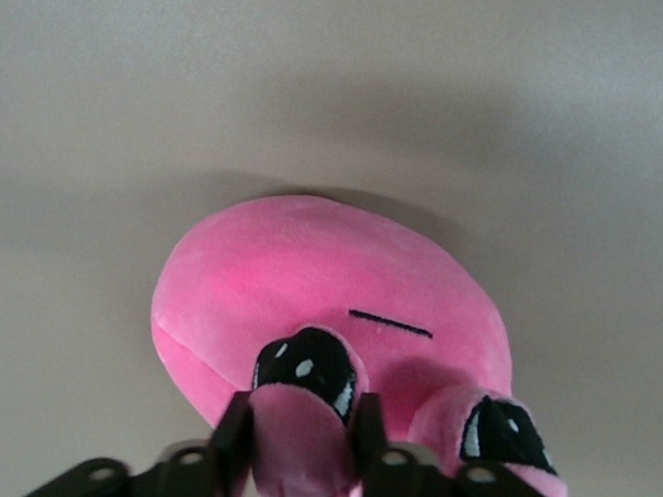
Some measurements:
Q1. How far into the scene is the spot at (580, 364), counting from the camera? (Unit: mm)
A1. 352 mm

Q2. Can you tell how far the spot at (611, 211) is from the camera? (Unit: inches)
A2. 12.2 in

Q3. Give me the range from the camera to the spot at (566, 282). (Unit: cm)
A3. 32.7 cm

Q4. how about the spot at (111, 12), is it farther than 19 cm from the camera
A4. yep

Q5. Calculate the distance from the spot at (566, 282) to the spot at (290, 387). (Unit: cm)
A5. 25.4 cm

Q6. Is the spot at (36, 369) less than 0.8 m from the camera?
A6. yep

